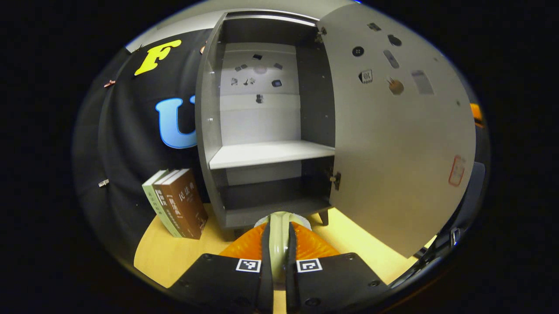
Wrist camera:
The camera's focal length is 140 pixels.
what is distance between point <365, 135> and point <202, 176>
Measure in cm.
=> 73.0 centimetres.
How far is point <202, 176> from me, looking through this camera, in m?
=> 0.653 metres.
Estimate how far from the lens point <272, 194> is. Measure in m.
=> 0.494 metres.
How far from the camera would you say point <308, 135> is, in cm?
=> 57.3 centimetres.
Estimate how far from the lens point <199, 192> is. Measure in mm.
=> 659 millimetres.
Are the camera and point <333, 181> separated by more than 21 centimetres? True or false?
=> True.
